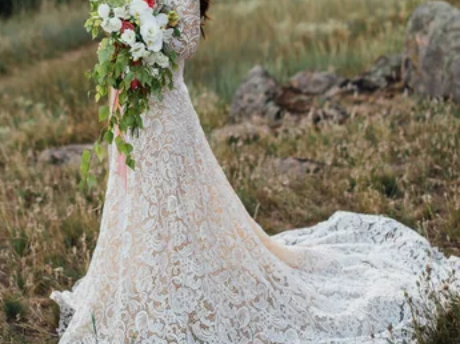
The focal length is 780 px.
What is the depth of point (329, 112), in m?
7.52
